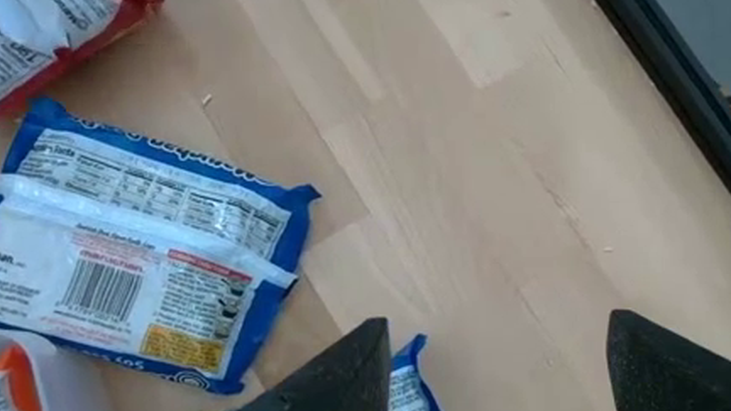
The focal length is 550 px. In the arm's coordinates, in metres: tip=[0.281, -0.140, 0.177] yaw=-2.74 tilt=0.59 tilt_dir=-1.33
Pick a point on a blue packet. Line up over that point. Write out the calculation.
Blue packet: pixel (137, 251)
Going straight down, the gripper lands at: (425, 365)
Offset right in the image ~ -0.135 m
Offset up in the image ~ 0.049 m
Image right, in the arm's axes = (cos(yaw), sin(yaw)) = (cos(-2.74), sin(-2.74)) = (-0.920, -0.391)
Image up, in the arm's axes = (-sin(yaw), cos(yaw)) = (0.391, -0.920)
Move = offset right * image right + offset up * image up = -0.135 * (-0.920, -0.391) + 0.049 * (0.391, -0.920) = (0.143, 0.008) m
New position = tip + move = (0.281, -0.140) + (0.143, 0.008) = (0.424, -0.132) m
Distance to move = sqrt(0.143**2 + 0.008**2) = 0.143 m
Already lined up (within 0.02 m)? 0.143 >= 0.02, so no
